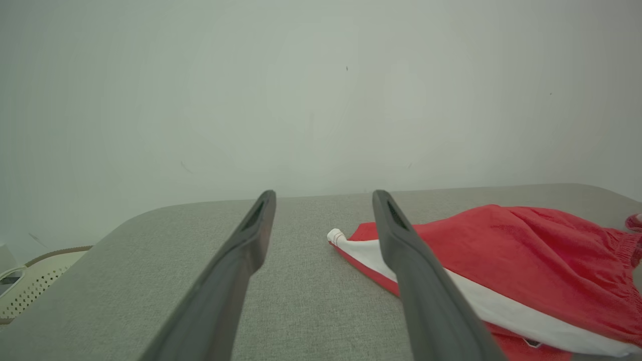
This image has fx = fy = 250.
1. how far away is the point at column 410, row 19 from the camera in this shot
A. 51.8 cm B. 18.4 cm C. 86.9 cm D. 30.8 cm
A. 51.8 cm
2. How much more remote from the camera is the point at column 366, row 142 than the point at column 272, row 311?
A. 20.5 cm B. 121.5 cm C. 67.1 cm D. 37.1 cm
D. 37.1 cm
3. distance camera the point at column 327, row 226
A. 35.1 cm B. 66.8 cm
A. 35.1 cm
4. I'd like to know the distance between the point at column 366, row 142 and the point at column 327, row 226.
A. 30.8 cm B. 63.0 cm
A. 30.8 cm
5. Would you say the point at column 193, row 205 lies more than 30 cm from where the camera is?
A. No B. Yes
B. Yes
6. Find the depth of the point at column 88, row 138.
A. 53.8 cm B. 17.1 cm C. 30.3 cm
A. 53.8 cm
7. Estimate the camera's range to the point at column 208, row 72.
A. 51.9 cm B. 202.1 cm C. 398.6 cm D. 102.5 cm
A. 51.9 cm
